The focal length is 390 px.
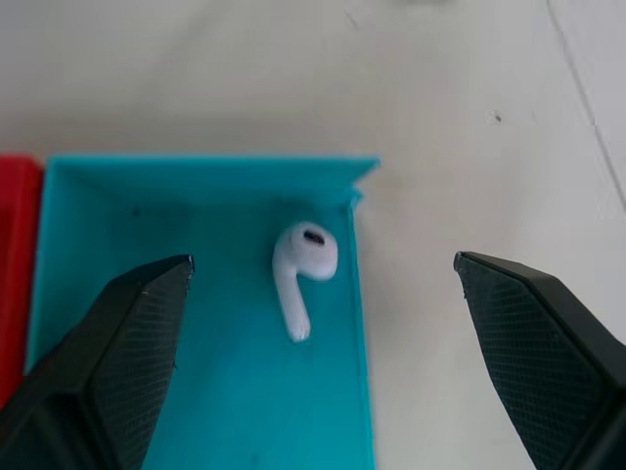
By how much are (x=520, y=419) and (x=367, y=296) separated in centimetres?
6.2

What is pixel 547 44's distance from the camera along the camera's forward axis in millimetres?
177

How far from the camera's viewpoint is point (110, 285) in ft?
0.25

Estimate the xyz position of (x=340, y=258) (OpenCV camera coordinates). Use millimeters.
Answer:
(11, 8, 128)

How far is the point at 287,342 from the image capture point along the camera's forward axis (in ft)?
0.39

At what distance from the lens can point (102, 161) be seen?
8.7 centimetres

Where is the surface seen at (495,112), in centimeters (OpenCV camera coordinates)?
(8.0, -5.2, 16.2)

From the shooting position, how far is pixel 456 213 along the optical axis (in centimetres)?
14.3

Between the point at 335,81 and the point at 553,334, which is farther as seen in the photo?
the point at 335,81

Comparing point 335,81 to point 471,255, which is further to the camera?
point 335,81

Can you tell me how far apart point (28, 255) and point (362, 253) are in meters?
0.09

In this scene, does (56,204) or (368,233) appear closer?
(56,204)

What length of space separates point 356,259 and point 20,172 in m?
0.09

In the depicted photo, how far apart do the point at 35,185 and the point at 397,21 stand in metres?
0.15

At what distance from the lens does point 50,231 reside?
0.08 m

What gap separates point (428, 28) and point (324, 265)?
121 mm

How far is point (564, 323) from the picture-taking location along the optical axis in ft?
0.21

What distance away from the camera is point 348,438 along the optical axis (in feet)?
0.38

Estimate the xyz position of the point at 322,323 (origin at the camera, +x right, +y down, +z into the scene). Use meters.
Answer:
(0.005, 0.029, 0.123)

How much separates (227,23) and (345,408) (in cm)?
14.4

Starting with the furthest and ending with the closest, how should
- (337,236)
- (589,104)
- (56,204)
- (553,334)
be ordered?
(589,104) → (337,236) → (56,204) → (553,334)

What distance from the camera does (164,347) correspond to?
3.18 inches

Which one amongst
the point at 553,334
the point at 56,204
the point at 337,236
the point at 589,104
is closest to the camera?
the point at 553,334
